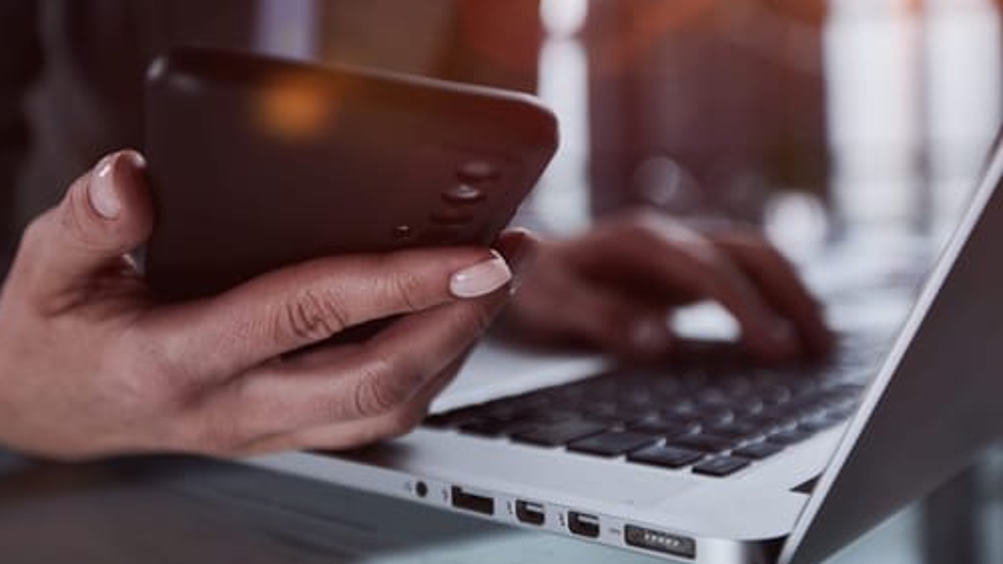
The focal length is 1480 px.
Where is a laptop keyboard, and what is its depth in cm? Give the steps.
Pixel: (671, 416)
Edges: (426, 424), (855, 404)
Apparent span = sqrt((855 - 426)**2 + (424 - 404)**2) = 429 px
Physical span ~ 14.5 cm
Depth = focal length * physical span / apparent span = 1480 * 14.5 / 429 = 50.0 cm
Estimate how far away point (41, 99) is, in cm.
66.6
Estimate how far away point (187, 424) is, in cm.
44.1
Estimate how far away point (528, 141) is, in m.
0.37
